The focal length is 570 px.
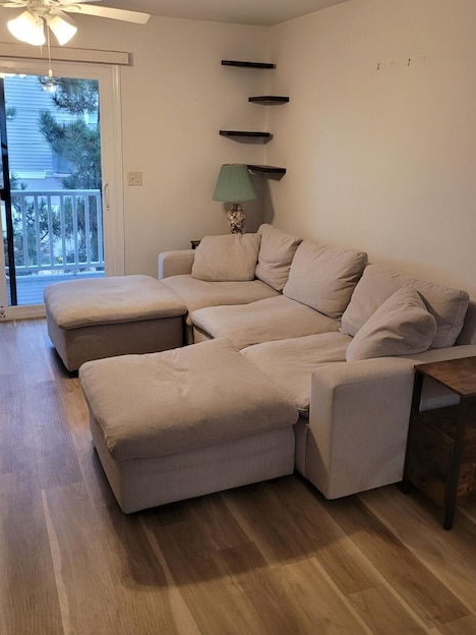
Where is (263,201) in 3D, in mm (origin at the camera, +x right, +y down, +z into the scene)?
(242, -1077, 5243)

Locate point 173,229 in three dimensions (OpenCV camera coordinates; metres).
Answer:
(-0.57, -0.78, 4.98)

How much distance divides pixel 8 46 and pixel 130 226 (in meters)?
1.61

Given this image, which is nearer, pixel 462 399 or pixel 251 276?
pixel 462 399

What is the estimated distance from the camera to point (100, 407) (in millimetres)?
2425

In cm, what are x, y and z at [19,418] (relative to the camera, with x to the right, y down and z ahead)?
(-118, 54, 318)

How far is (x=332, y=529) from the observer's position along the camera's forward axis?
2.34m

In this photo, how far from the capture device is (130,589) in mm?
2032

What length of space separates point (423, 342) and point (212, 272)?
2128 mm

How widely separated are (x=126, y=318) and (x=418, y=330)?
6.23 ft

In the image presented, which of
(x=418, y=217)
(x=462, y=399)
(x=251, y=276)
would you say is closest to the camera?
(x=462, y=399)

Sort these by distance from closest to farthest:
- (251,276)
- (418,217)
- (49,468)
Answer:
(49,468), (418,217), (251,276)

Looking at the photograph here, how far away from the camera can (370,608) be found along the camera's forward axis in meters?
1.97

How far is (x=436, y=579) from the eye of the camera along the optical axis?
6.84ft

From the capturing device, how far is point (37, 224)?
16.1 feet

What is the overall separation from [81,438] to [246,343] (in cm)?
98

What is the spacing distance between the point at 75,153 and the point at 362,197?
2.41 m

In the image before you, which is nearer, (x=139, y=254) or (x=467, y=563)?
(x=467, y=563)

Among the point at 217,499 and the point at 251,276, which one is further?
the point at 251,276

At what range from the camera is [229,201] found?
15.8ft

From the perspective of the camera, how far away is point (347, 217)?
13.1 feet

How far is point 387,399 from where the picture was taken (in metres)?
2.41

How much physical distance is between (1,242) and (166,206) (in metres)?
1.35
